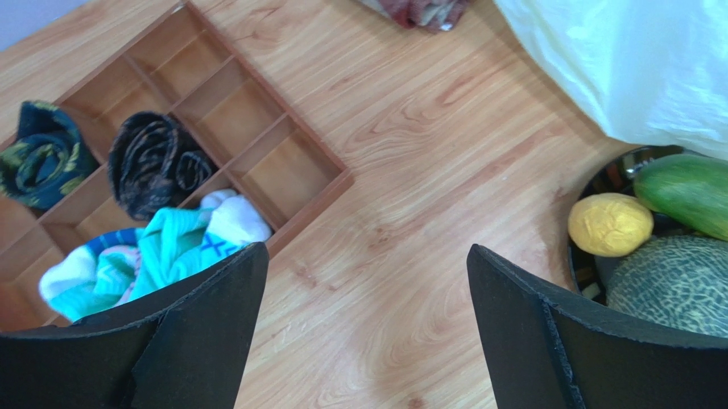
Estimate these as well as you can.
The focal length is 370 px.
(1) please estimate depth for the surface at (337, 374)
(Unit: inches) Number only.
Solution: 14.7
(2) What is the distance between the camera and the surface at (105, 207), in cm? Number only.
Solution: 39.4
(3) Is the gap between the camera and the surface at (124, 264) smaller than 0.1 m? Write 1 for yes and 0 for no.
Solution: 0
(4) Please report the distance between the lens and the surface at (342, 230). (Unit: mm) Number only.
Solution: 394
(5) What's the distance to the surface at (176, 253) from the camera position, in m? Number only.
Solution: 0.300
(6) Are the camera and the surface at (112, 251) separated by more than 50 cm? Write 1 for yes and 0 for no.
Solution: 0
